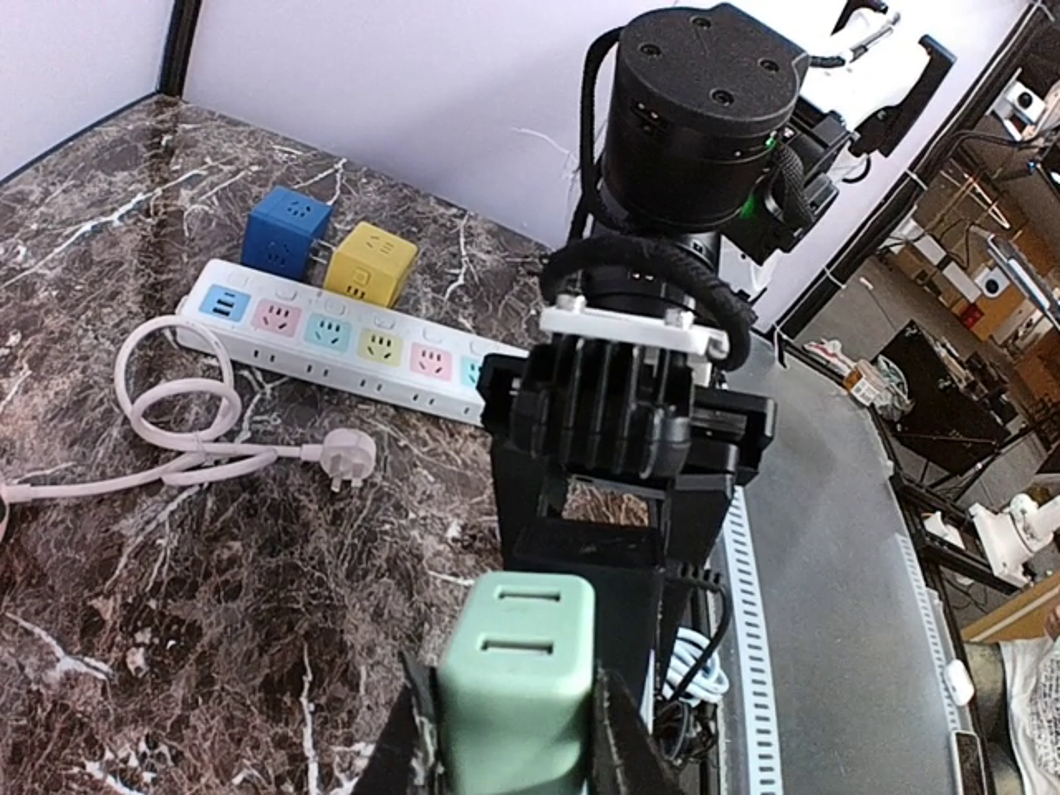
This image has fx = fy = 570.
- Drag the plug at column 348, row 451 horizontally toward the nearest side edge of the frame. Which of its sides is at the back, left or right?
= right
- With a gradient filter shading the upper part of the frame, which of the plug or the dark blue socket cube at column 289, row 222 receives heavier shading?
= the dark blue socket cube
